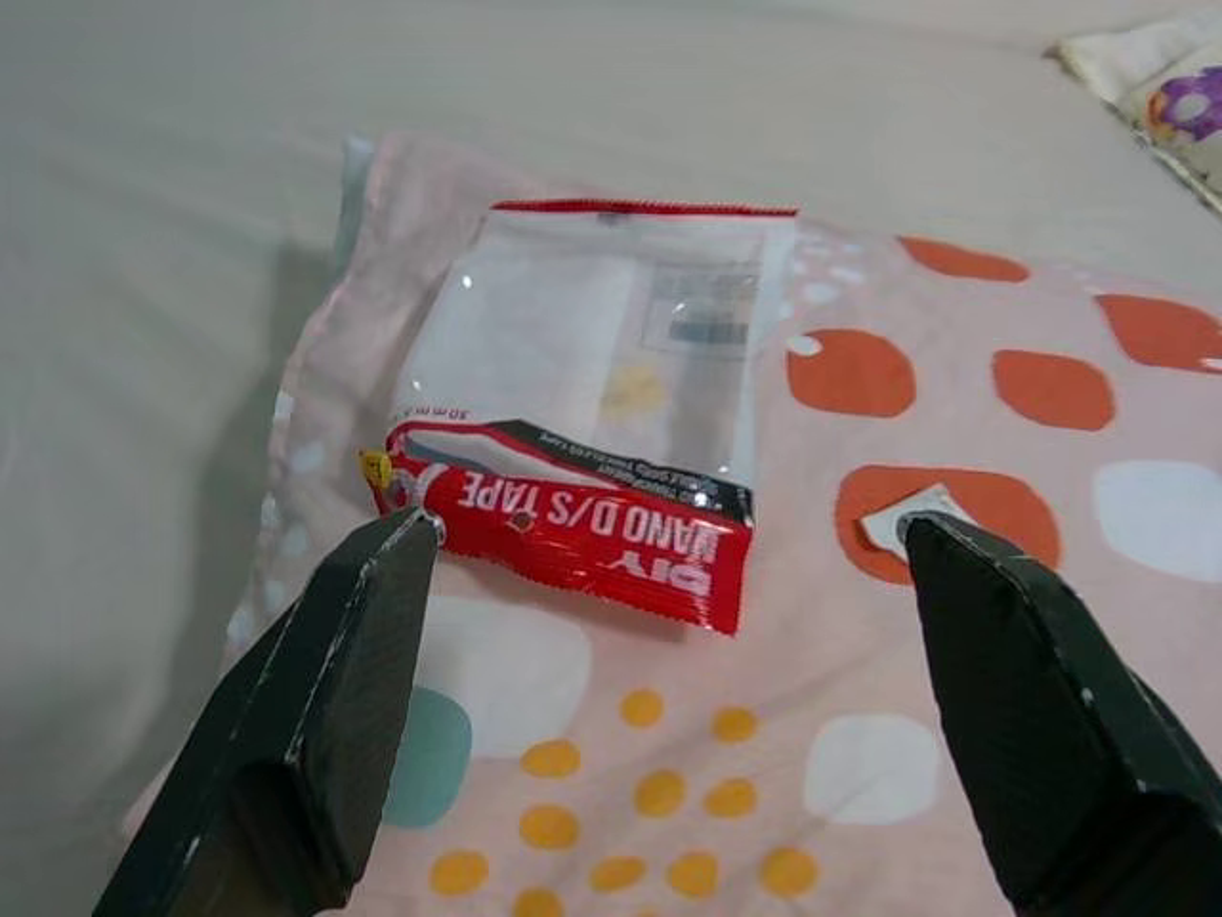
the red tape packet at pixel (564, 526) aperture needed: 4.4 centimetres.
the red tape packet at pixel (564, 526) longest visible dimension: 12.3 centimetres.
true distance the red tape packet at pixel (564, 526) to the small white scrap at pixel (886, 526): 11.2 centimetres.
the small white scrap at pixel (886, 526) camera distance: 26.0 centimetres.
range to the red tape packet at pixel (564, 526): 22.8 centimetres.
